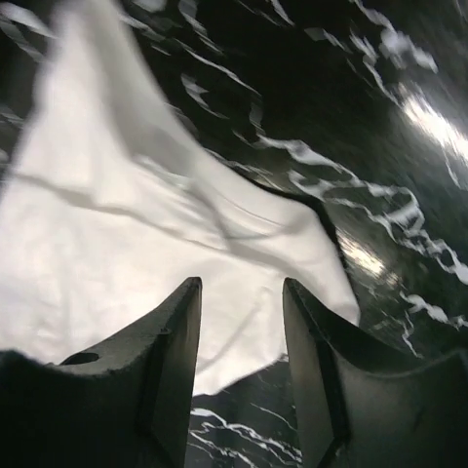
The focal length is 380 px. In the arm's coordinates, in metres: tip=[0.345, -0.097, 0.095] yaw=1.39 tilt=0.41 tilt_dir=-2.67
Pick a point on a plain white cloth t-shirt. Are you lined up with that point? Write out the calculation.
Plain white cloth t-shirt: pixel (115, 209)
Spot straight below the gripper: (281, 193)
Offset right in the image ~ -0.107 m
Offset up in the image ~ -0.019 m
Image right, in the arm's axes = (cos(yaw), sin(yaw)) = (cos(1.39), sin(1.39)) = (0.180, 0.984)
Image up, in the arm's axes = (-sin(yaw), cos(yaw)) = (-0.984, 0.180)
Move = offset right * image right + offset up * image up = -0.107 * (0.180, 0.984) + (-0.019) * (-0.984, 0.180) = (-0.001, -0.109) m
New position = tip + move = (0.345, -0.097) + (-0.001, -0.109) = (0.344, -0.206) m
Distance to move = sqrt((-0.001)**2 + (-0.109)**2) = 0.109 m
Lined up (within 0.02 m)? 0.109 >= 0.02, so no
